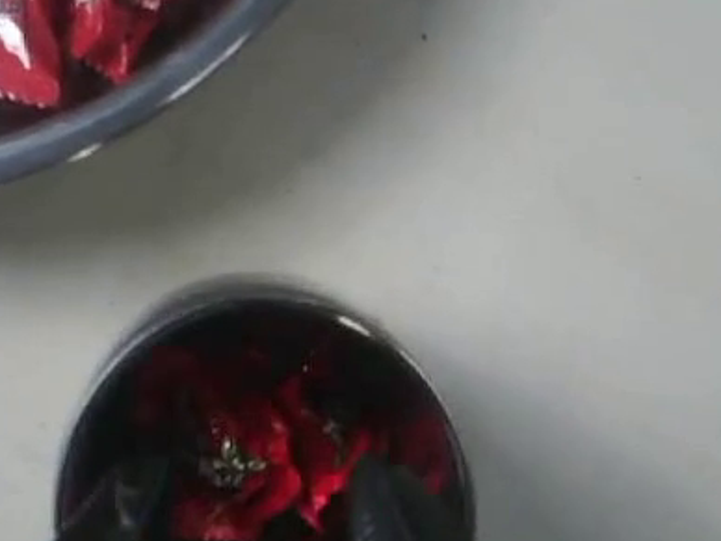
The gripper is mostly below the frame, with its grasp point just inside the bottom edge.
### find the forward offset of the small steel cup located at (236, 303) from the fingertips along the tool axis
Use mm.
37

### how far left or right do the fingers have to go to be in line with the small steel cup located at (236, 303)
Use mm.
left 4

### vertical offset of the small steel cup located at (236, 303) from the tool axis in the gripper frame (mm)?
up 15

